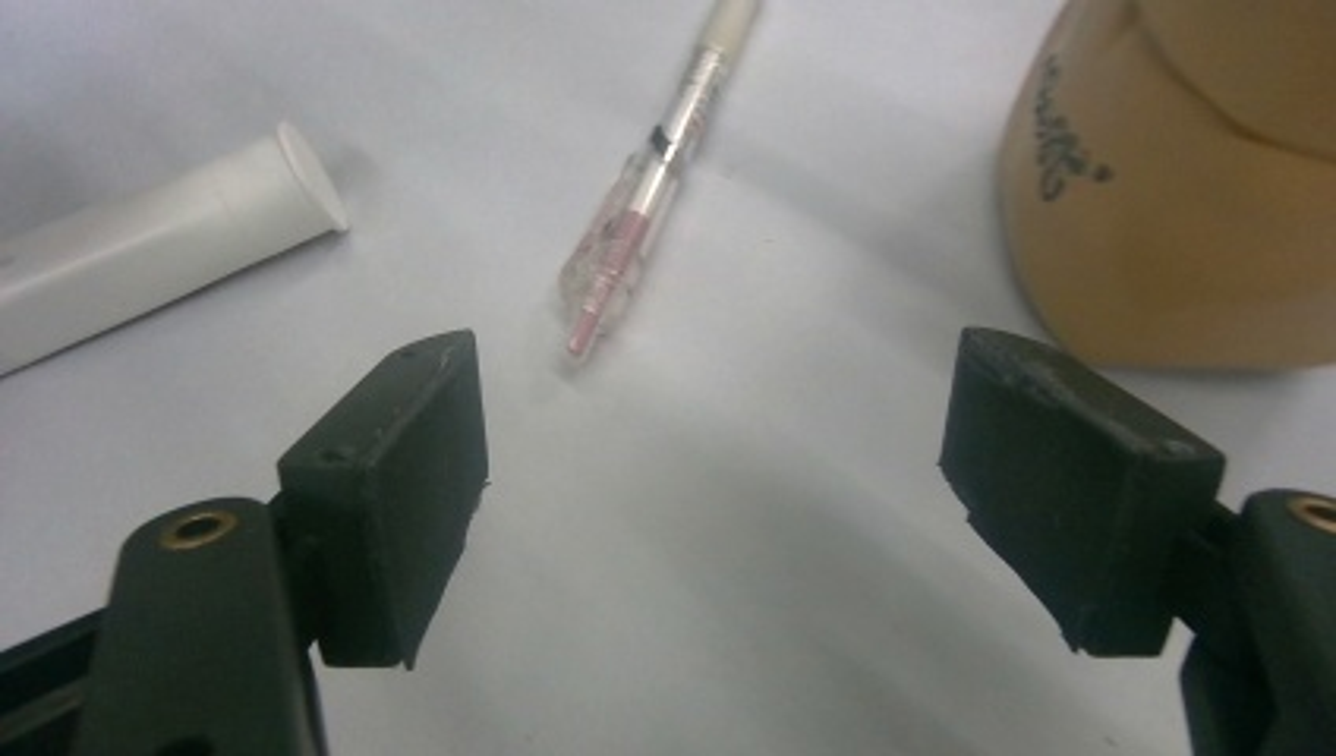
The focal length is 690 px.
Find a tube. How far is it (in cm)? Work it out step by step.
Location: (155, 244)
Opposite edges: (133, 200), (175, 298)
Size in the image = √((175 - 133)² + (298 - 200)²) = 107 px
True size ≈ 2.2 cm
Depth = focal length · true size / size in the image = 690 · 2.2 / 107 = 14.2 cm
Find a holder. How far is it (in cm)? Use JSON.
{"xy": [1183, 203], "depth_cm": 10.2}
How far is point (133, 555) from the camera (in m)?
0.062
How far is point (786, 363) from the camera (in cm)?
14.4
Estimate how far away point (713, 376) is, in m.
0.144
